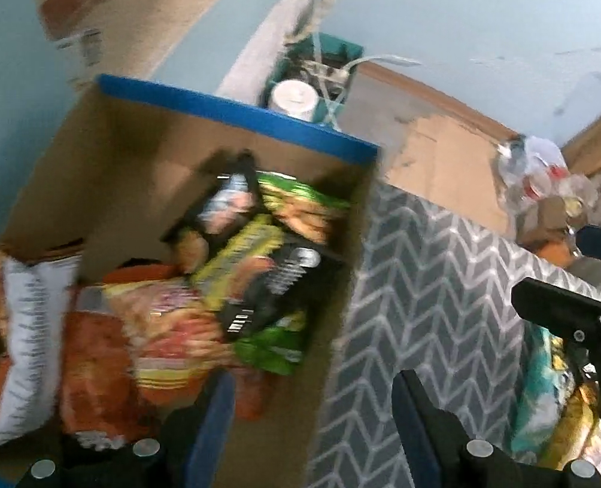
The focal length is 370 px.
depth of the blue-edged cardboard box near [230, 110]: 10 inches
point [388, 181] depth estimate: 48 inches
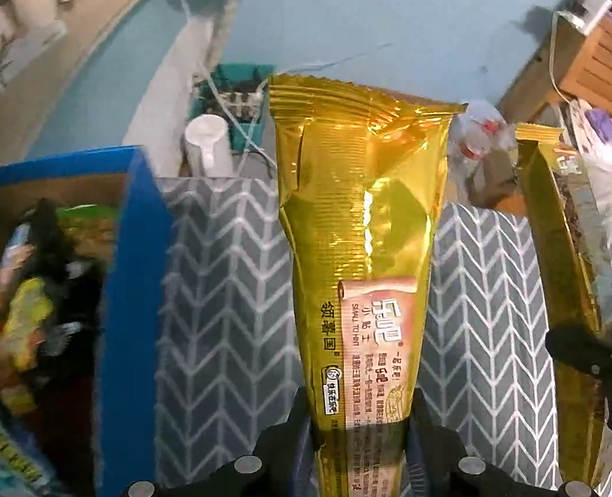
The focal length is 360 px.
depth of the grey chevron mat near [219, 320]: 12 inches
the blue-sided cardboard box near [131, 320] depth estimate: 9 inches
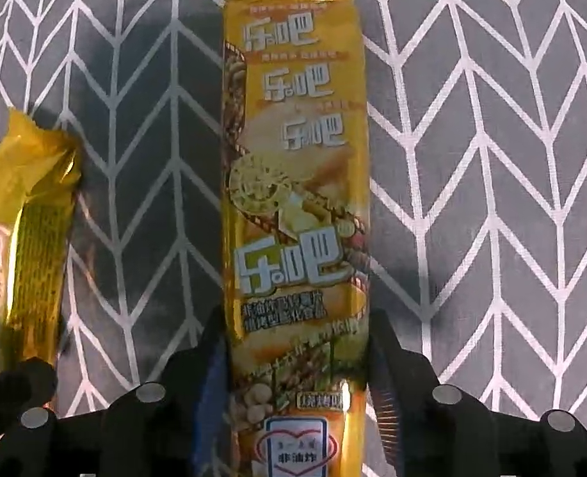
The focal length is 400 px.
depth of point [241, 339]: 4 inches
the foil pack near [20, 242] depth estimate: 5 inches
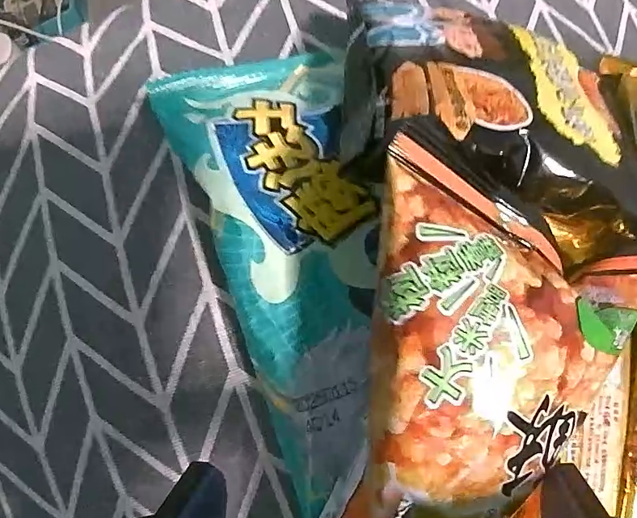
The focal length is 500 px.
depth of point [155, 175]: 7 inches
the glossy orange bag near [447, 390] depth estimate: 4 inches
